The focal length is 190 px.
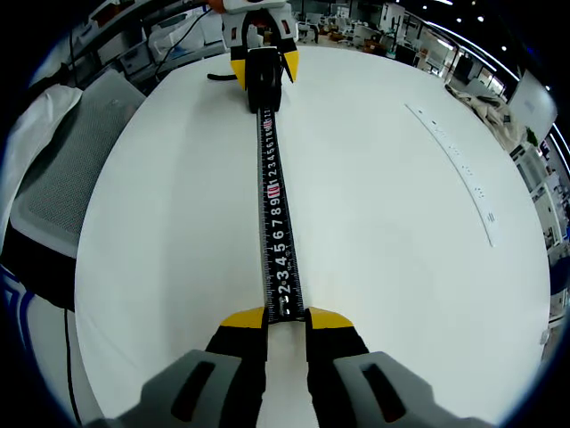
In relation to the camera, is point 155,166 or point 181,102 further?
point 181,102

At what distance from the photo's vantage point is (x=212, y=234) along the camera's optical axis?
0.15 m

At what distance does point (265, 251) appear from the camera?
0.445ft

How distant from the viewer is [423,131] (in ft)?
0.75

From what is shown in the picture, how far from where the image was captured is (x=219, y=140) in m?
0.20

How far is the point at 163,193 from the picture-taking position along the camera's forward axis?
0.17 m

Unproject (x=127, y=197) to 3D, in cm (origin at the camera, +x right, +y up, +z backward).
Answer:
(-19.9, 2.8, -17.0)

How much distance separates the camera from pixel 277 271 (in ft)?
0.41

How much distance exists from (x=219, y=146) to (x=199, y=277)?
0.14m

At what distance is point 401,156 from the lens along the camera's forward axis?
0.20 metres

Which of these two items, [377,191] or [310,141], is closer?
[377,191]

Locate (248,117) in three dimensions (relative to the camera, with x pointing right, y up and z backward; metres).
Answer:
(-0.054, 0.137, -0.222)

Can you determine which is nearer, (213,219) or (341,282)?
(341,282)

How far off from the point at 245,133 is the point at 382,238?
0.618 ft

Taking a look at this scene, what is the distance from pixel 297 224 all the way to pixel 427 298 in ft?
0.45

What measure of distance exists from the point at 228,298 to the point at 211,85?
1.253 ft

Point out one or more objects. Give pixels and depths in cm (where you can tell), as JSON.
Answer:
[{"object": "grey mesh chair", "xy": [67, 169]}, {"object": "case", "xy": [261, 75], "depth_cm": 17.6}, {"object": "blade", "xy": [271, 205], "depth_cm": 15.2}]

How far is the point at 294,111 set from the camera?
0.745 feet
